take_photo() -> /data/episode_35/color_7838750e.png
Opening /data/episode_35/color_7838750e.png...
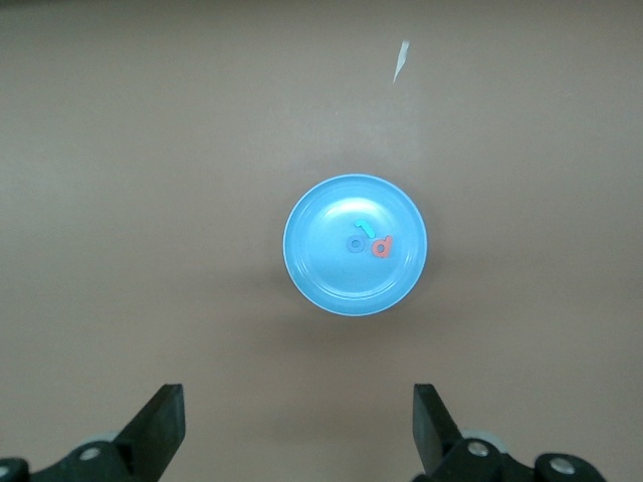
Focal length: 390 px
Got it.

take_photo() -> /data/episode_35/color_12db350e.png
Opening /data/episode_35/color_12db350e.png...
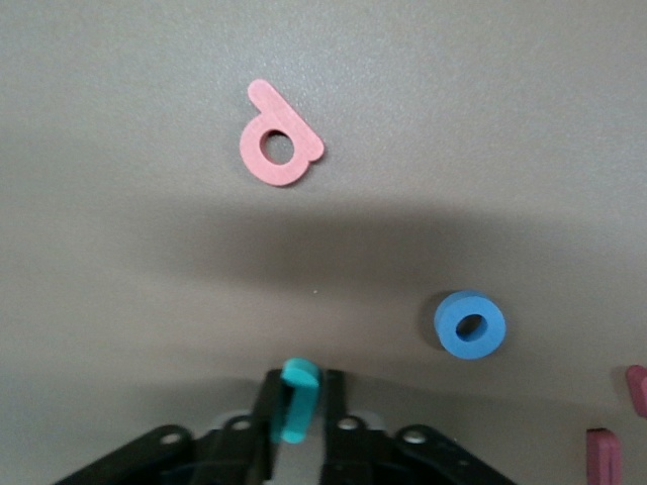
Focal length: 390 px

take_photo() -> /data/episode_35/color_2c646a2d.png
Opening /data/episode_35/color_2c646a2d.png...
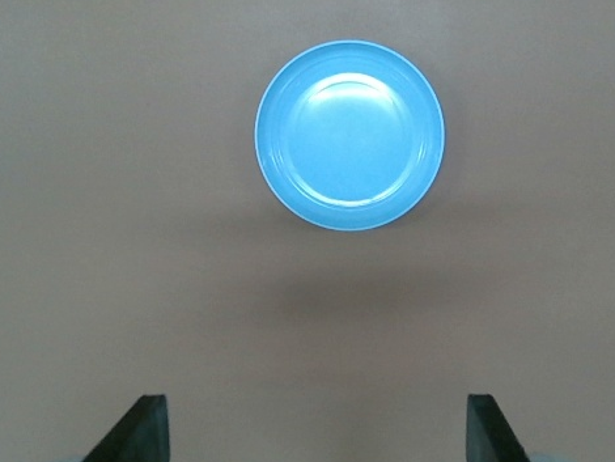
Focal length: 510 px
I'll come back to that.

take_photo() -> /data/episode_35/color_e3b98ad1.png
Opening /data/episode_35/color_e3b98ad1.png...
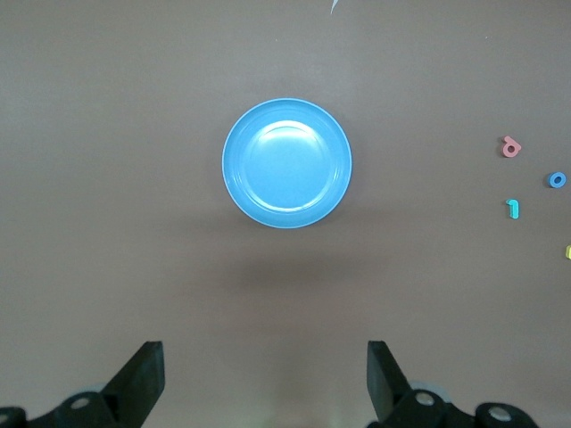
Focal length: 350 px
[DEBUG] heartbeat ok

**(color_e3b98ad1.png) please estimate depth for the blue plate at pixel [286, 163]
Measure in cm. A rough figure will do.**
54 centimeters

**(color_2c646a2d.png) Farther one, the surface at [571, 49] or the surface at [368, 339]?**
the surface at [368, 339]

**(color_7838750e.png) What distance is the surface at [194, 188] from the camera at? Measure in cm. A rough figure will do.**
56 centimeters

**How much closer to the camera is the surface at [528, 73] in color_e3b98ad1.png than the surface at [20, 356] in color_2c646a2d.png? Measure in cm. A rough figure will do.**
13 centimeters

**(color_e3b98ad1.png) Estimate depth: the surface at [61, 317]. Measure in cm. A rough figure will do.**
61 centimeters

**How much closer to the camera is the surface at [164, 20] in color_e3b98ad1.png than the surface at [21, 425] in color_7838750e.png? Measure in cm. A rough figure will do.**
12 centimeters

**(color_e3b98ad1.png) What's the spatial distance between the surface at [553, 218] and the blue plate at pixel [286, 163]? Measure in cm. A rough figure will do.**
45 centimeters

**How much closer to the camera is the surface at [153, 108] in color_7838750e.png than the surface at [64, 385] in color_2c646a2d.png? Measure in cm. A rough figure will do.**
10 centimeters

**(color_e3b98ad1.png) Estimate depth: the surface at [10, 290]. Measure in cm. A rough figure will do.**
60 centimeters

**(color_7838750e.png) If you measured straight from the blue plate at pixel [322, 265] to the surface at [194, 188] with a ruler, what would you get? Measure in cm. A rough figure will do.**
22 centimeters

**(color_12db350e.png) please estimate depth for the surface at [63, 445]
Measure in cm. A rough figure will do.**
16 centimeters

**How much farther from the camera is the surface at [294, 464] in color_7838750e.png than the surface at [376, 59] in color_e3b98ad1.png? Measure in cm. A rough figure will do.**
9 centimeters

